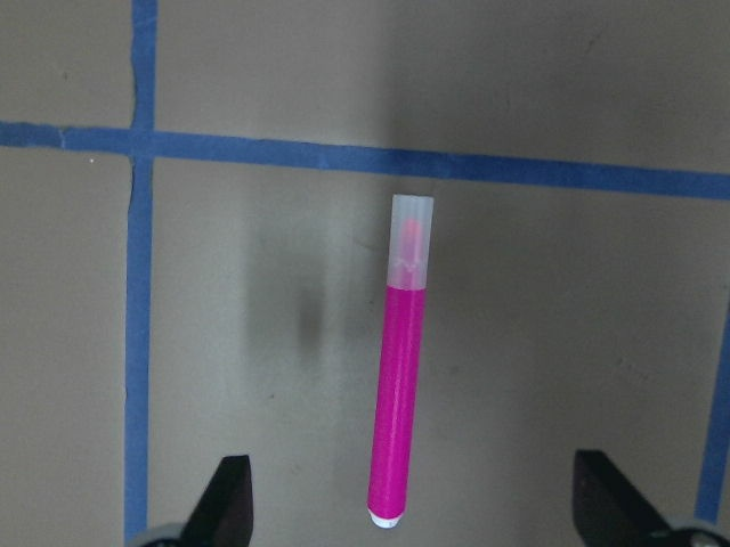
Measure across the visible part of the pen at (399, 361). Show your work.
Physical size ≈ 1.6 cm
Opposite edges: (379, 360), (419, 363)
Apparent size = sqrt((419 - 379)^2 + (363 - 360)^2) = 40 px
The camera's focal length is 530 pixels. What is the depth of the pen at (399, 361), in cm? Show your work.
Distance from the camera = focal length * physical size / apparent size = 530 * 1.6 / 40 = 21.2 cm
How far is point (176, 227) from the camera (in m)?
0.212
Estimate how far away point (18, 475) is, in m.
0.227
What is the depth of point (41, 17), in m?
0.201
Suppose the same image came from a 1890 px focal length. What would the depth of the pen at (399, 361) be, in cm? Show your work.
Distance from the camera = focal length * physical size / apparent size = 1890 * 1.6 / 40 = 75.6 cm
